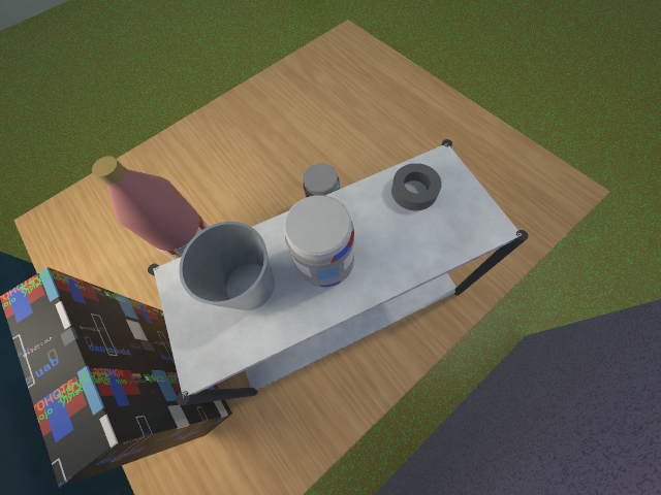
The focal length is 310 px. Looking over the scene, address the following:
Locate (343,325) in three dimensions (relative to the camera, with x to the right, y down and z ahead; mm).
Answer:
(24, 144, 573)

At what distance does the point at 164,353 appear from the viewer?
461 millimetres

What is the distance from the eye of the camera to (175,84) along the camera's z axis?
6.859 feet

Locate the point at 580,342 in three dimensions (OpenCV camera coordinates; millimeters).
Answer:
(695, 265, 864)

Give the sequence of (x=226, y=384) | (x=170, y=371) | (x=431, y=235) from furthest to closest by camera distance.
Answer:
(x=226, y=384)
(x=170, y=371)
(x=431, y=235)

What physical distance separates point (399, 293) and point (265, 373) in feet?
1.069

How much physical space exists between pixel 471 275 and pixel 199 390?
0.420 metres

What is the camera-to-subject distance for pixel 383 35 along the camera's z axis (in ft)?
7.050

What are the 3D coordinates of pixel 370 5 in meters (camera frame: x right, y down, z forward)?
(0.293, -1.786, 2.294)

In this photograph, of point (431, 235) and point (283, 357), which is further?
point (283, 357)

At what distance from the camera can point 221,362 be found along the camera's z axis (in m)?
0.331

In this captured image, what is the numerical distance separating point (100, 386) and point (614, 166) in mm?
2214

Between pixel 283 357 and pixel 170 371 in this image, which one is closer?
pixel 170 371

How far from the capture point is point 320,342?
0.563 metres

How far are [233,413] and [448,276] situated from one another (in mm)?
460

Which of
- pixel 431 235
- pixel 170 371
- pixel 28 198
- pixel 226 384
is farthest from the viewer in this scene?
pixel 28 198

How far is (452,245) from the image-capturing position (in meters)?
0.366

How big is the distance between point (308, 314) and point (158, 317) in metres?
0.325

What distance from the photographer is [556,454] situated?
57.1 cm

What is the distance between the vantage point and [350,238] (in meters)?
0.291

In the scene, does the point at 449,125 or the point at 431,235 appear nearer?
the point at 431,235

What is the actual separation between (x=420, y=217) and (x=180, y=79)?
7.648 ft

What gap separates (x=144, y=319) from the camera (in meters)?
0.474
